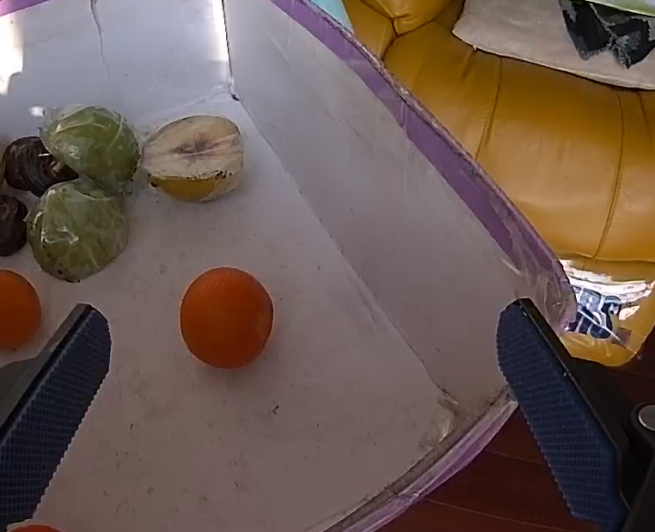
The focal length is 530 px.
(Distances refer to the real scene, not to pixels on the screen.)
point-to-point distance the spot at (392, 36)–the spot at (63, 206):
67.9 cm
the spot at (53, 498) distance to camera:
19.8 cm
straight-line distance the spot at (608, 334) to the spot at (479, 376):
79.7 cm
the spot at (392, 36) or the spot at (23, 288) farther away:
the spot at (392, 36)
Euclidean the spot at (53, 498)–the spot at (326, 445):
12.5 cm
